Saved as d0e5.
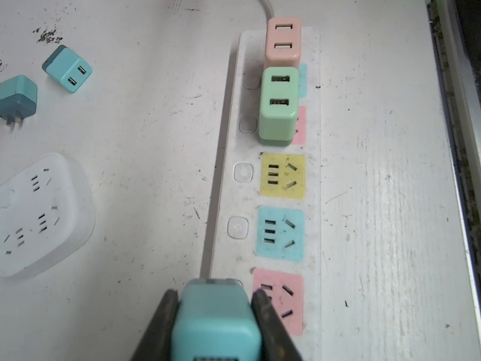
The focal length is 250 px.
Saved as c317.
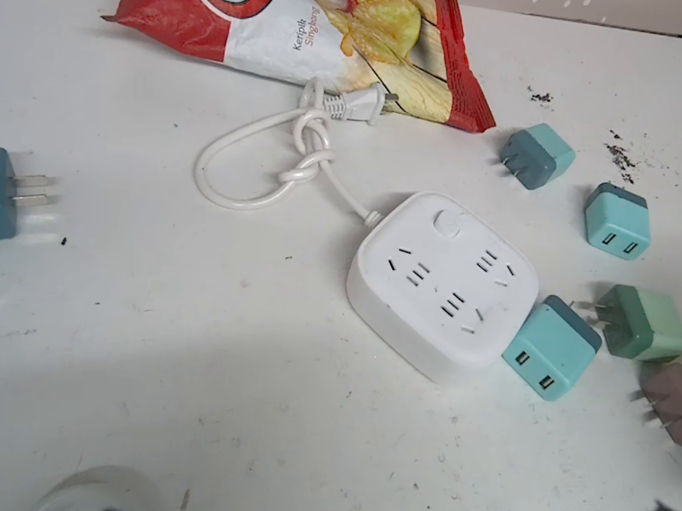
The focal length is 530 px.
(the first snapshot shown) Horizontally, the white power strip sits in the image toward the left.
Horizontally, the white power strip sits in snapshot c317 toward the right.
